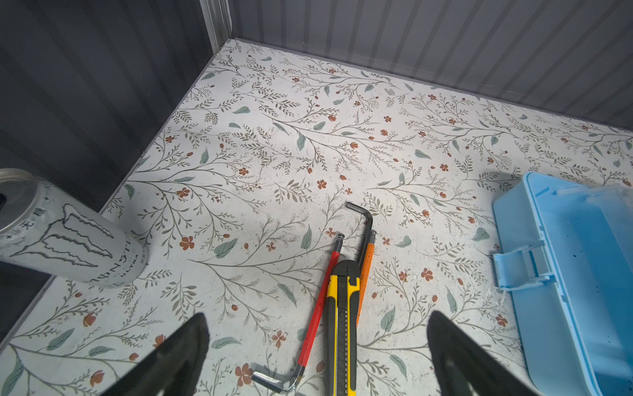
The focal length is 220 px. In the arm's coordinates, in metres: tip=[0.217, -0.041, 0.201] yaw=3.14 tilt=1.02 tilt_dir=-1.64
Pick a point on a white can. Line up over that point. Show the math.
White can: pixel (58, 238)
Spot straight below the gripper: (297, 339)
Error right in the image ≈ -0.191 m
Error up in the image ≈ 0.062 m
Image right, in the arm's axes = (cos(yaw), sin(yaw)) = (cos(3.14), sin(3.14)) = (-1.000, 0.002)
Image up, in the arm's axes = (-sin(yaw), cos(yaw)) = (-0.002, -1.000)
Move = error right × image right + error up × image up = -0.191 × (-1.000, 0.002) + 0.062 × (-0.002, -1.000) = (0.191, -0.062) m
New position = tip + move = (0.217, -0.041) + (0.191, -0.062) = (0.408, -0.103) m
Length of the move = √(0.191² + (-0.062)²) = 0.201 m
Lined up before moving (within 0.02 m)? 0.201 ≥ 0.02, so no
